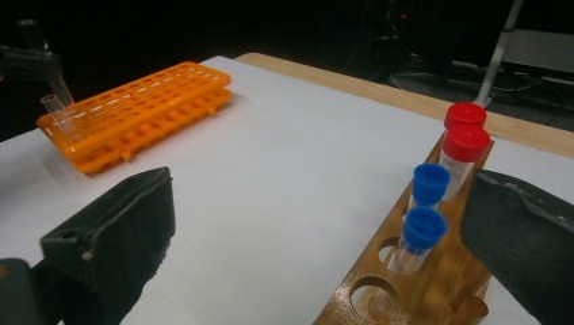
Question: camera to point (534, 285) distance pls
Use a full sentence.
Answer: Looking through the camera, point (534, 285) is about 0.066 metres away.

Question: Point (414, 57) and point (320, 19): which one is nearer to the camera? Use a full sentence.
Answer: Of point (414, 57) and point (320, 19), the shallower in depth is point (320, 19).

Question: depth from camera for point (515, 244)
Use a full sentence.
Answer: Point (515, 244) has a depth from the camera of 0.070 metres.

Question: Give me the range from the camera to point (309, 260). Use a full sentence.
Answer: The range from the camera to point (309, 260) is 0.251 metres.

